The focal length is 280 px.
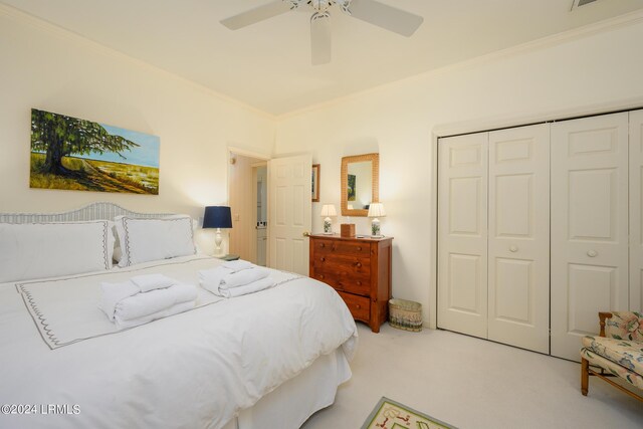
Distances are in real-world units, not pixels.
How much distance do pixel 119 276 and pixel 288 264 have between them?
2337 millimetres

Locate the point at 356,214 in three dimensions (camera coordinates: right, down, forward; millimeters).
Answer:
(428, 0, 3469)

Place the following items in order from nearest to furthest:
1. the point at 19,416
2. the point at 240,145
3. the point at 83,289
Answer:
1. the point at 19,416
2. the point at 83,289
3. the point at 240,145

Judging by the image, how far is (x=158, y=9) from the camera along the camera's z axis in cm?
210

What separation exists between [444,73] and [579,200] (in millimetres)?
1697

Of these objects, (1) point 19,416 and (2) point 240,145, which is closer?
(1) point 19,416

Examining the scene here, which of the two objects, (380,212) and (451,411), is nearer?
(451,411)

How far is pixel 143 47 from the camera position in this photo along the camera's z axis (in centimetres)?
260

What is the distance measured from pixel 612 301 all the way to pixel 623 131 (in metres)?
1.35

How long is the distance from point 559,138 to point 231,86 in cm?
336

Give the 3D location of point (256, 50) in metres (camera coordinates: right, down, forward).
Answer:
(-0.60, -1.52, 2.61)

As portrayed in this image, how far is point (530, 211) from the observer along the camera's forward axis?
8.33ft

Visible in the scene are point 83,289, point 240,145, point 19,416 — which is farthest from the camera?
point 240,145

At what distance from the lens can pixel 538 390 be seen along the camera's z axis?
1957 mm

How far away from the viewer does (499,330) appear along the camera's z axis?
2666 millimetres

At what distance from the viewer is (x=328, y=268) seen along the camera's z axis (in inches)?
127

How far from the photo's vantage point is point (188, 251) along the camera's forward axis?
2.66 metres

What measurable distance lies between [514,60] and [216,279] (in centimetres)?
311

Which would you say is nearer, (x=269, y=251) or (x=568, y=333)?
(x=568, y=333)

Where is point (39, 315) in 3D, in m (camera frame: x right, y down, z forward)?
(-1.19, 0.43, 1.19)

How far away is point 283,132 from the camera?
14.0ft

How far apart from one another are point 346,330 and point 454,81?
8.64 feet

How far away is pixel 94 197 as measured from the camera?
257cm
